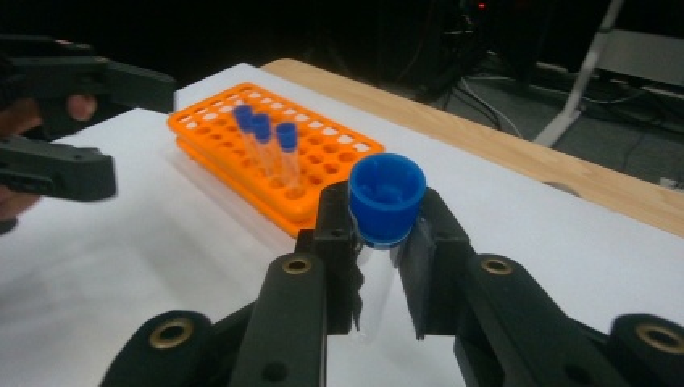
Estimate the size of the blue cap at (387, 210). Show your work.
Physical size ≈ 2.3 cm
Endpoints: (387, 153), (387, 247)
Size in the image = 247 − 153 = 94 px
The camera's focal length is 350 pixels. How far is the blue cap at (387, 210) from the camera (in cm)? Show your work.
Distance from the camera = focal length × physical size ÷ size in the image = 350 × 2.3 ÷ 94 = 8.6 cm
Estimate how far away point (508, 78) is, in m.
1.879
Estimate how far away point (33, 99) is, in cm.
20.0
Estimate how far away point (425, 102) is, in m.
1.718
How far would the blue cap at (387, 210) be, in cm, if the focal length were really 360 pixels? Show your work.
Distance from the camera = focal length × physical size ÷ size in the image = 360 × 2.3 ÷ 94 = 8.8 cm
